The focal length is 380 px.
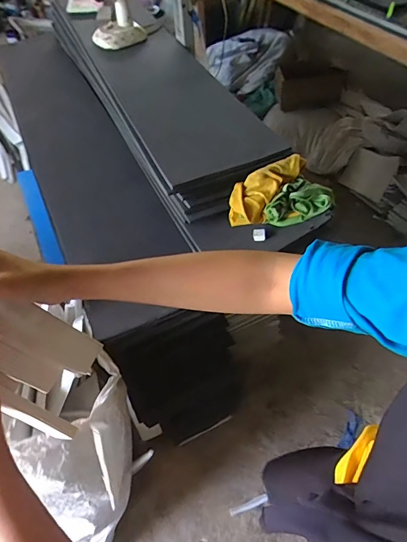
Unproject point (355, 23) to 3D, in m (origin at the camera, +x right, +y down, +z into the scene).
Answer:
(0.633, -1.032, 1.586)

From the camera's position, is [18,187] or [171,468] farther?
[18,187]

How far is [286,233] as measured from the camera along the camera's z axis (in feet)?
2.76

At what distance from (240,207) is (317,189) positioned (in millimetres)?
183

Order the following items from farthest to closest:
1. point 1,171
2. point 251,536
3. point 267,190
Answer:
point 1,171
point 251,536
point 267,190

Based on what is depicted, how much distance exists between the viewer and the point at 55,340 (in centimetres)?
39.9

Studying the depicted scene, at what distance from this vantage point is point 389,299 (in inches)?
10.68

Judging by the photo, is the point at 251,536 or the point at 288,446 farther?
the point at 288,446

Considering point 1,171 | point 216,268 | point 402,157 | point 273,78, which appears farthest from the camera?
point 273,78

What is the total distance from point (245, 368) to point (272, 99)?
1.91 metres

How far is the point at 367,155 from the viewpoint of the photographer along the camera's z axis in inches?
78.79

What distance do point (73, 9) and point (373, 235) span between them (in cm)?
161.3

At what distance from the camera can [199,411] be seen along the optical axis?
1.31 metres

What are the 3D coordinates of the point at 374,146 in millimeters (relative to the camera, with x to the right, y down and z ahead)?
(909, -661, 2020)

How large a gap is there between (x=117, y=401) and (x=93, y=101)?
1.05 meters

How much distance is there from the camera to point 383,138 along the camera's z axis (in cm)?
200.9

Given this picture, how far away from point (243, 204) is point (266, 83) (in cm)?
200.9

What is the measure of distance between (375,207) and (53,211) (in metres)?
1.59

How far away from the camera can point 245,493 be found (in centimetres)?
121.6

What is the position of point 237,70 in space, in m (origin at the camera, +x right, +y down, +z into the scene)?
(0.220, -1.317, 2.494)

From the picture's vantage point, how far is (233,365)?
1316 millimetres

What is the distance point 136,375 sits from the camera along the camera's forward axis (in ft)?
4.10

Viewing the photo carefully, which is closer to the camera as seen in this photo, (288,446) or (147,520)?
(147,520)
